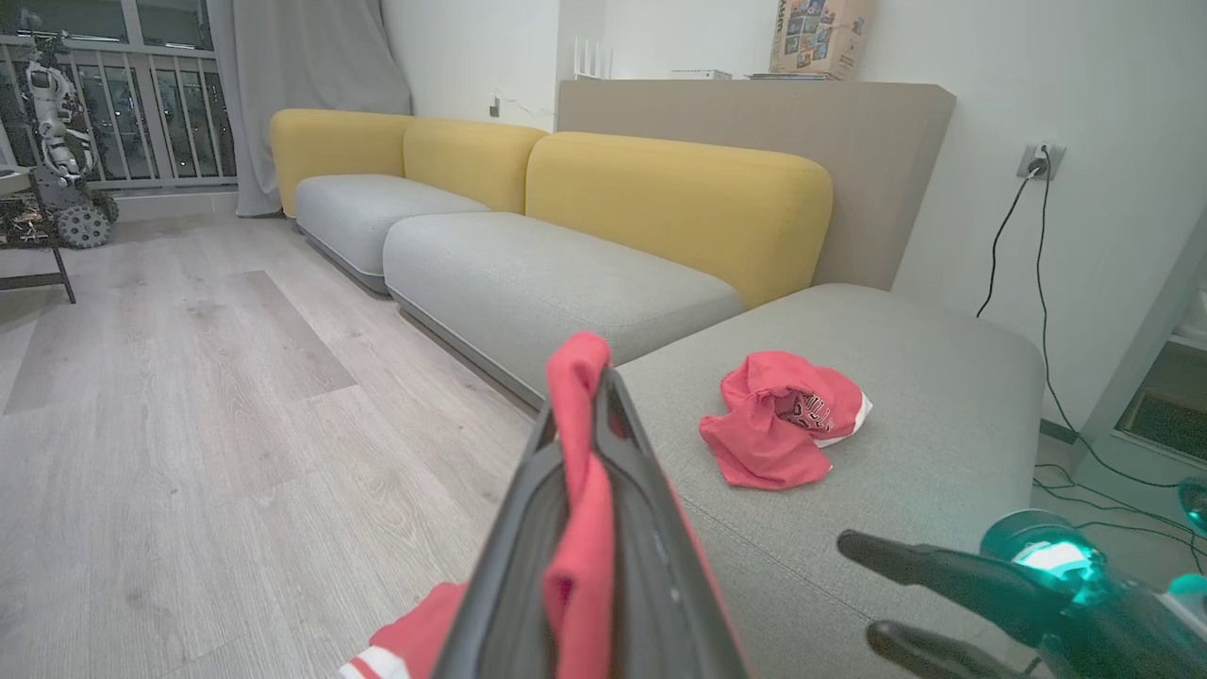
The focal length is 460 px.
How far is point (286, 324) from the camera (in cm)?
152.3
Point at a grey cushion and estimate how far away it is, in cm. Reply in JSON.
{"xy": [928, 479], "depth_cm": 51.6}
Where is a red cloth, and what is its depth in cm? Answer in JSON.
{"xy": [798, 406], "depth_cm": 50.5}
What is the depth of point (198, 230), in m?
2.47
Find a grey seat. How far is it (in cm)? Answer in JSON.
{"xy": [350, 204], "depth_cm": 182.5}
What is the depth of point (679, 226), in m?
1.41
